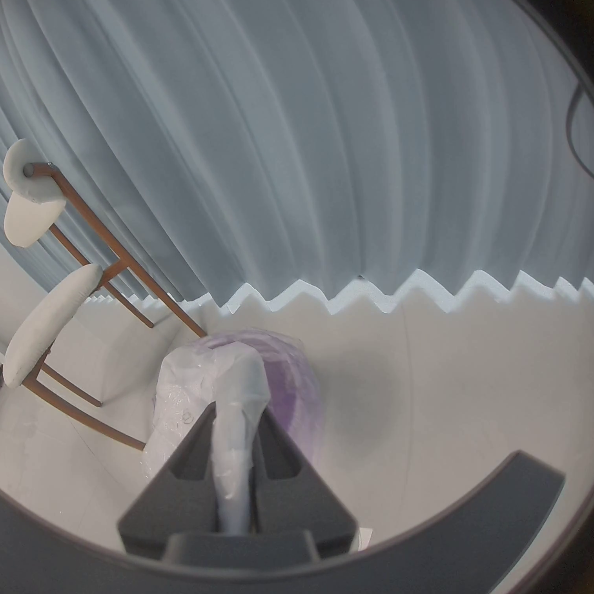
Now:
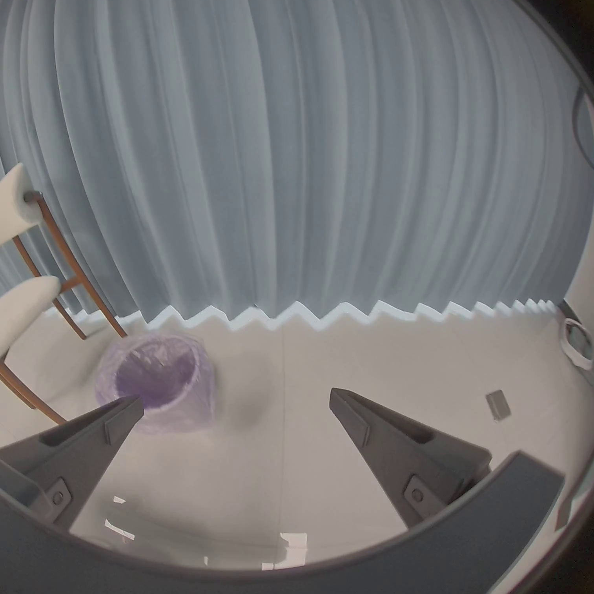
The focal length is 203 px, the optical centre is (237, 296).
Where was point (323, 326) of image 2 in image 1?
[456, 305]
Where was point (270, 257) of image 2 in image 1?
[394, 202]
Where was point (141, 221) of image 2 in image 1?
[194, 177]
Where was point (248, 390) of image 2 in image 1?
[359, 404]
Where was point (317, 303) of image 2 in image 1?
[454, 272]
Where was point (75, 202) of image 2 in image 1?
[109, 173]
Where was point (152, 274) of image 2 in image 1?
[219, 245]
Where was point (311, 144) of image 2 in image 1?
out of view
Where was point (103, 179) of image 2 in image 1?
[134, 132]
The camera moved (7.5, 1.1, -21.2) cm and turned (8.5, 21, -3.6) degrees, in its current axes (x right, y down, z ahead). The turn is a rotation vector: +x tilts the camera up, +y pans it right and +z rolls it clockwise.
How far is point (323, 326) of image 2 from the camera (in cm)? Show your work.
Same point in image 1: (456, 305)
Lens distortion: too large to triangulate
Estimated depth ≈ 78.6 cm
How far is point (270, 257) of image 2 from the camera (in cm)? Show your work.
Same point in image 1: (394, 202)
Lens distortion: too large to triangulate
Estimated depth ≈ 64.3 cm
